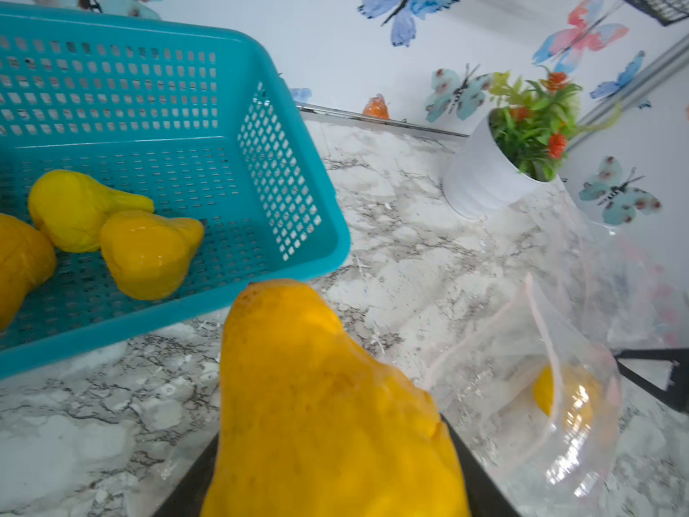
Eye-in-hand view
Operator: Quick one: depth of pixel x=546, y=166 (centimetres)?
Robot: 39.7
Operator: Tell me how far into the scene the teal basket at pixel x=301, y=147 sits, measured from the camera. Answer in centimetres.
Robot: 27.1
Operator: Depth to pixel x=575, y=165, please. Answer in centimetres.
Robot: 72.6
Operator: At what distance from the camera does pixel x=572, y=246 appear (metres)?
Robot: 0.621
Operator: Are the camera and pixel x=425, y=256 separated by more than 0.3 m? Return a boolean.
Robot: true
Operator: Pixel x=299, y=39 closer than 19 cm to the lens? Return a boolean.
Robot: false
